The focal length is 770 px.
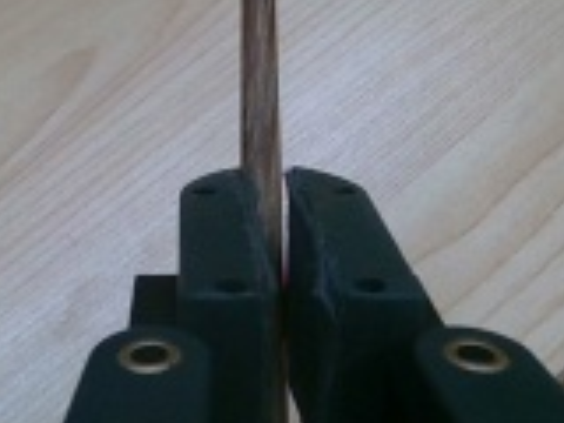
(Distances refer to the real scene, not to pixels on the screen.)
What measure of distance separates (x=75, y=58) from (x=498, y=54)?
0.407ft

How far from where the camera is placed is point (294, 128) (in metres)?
0.214

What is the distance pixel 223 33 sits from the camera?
22.8 cm

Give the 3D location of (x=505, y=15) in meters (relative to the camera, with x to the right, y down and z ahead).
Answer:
(0.066, -0.059, 0.238)

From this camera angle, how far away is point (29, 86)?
214 mm

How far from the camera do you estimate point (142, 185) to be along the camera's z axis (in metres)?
0.202

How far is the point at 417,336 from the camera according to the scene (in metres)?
0.079

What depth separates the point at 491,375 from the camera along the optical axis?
7.3 centimetres

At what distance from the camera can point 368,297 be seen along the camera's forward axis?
0.261ft

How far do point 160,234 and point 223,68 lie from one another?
5.6cm

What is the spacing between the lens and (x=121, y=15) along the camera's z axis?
0.229 meters

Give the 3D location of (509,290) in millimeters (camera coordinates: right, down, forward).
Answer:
(55, 19, 196)

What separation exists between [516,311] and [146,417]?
0.146m

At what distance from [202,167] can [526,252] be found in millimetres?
86

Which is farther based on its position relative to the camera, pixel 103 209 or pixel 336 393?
pixel 103 209

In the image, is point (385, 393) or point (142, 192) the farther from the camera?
point (142, 192)

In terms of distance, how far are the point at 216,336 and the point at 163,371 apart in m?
0.011

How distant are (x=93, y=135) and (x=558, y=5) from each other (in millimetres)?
146

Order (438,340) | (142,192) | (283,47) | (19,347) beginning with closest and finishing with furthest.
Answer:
(438,340), (19,347), (142,192), (283,47)

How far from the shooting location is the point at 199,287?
8.1 centimetres

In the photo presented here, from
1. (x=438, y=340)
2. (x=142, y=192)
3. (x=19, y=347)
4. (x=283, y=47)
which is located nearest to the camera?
(x=438, y=340)

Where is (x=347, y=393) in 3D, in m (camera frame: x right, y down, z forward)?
(0.006, 0.019, 0.081)
